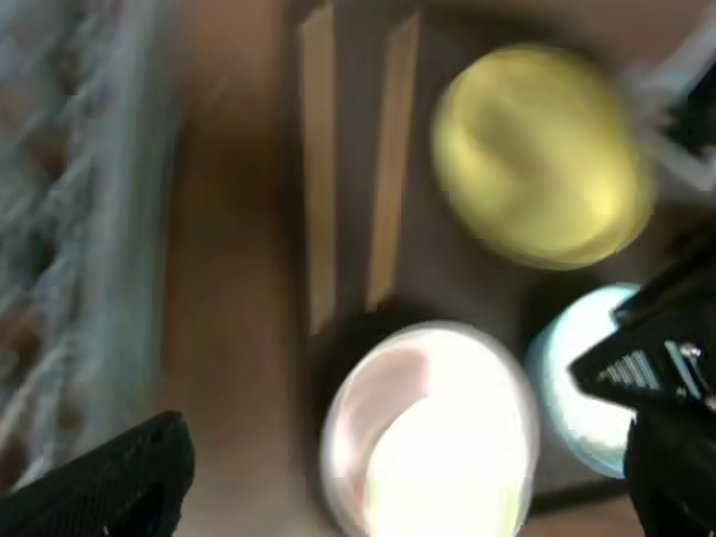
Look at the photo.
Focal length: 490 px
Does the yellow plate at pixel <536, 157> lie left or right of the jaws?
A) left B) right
B) right
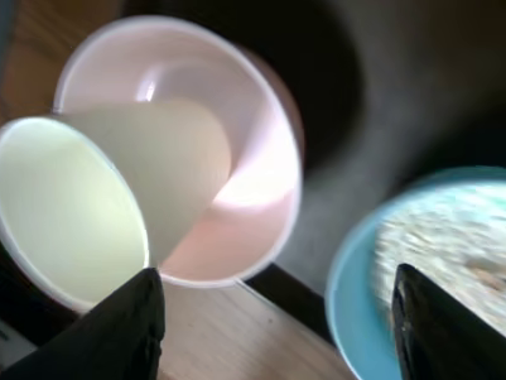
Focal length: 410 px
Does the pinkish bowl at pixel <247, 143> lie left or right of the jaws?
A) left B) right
A) left
